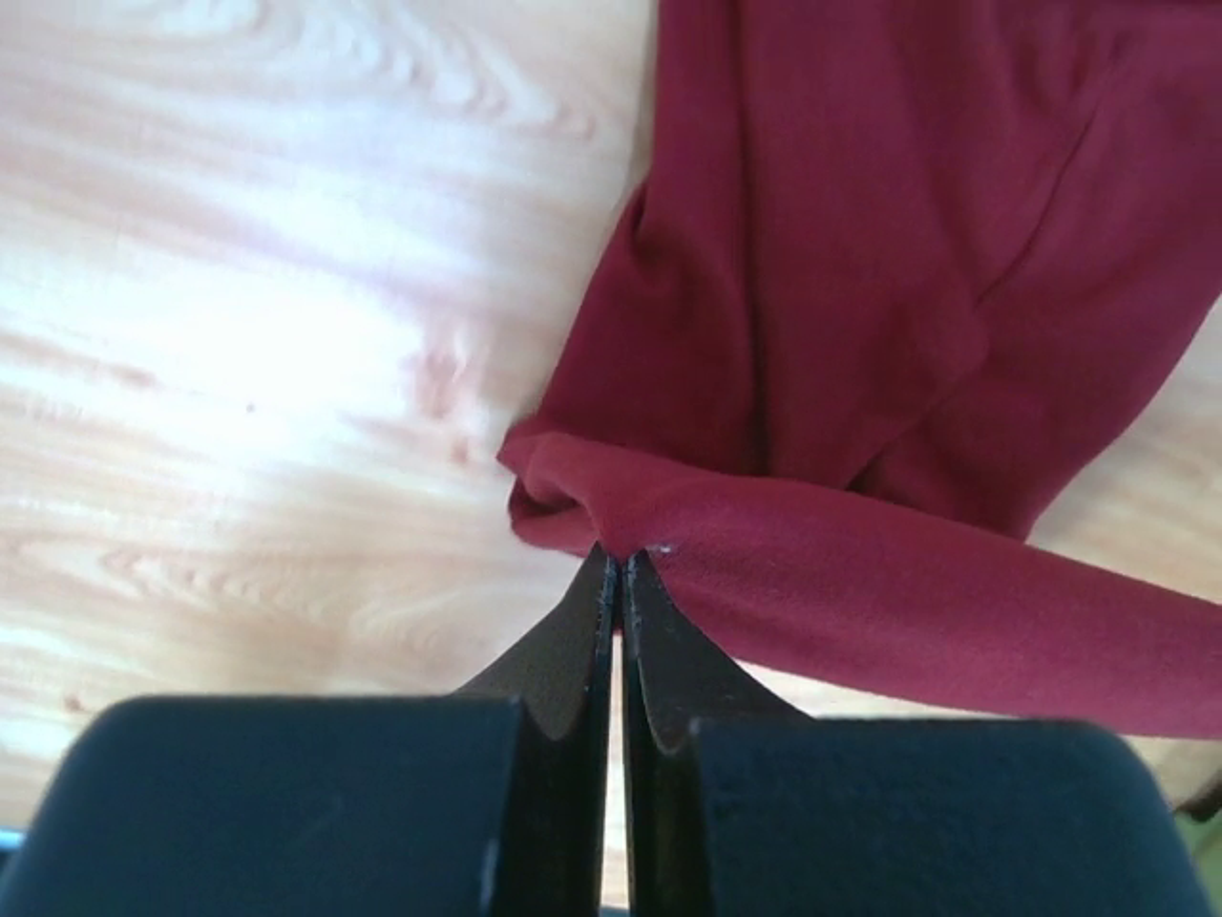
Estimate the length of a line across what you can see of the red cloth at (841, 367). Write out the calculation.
Actual size: about 23.6 cm
Endpoints: (558, 367), (1171, 367)
Size in pixels = 1171 - 558 = 613 px
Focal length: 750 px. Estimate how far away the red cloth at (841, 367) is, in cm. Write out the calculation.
Distance = focal length * actual size / size in pixels = 750 * 23.6 / 613 = 28.9 cm
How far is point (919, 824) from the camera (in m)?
0.030
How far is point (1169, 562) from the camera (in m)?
0.360
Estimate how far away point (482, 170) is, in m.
0.241
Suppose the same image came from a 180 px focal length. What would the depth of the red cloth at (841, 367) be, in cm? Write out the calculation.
Distance = focal length * actual size / size in pixels = 180 * 23.6 / 613 = 6.9 cm
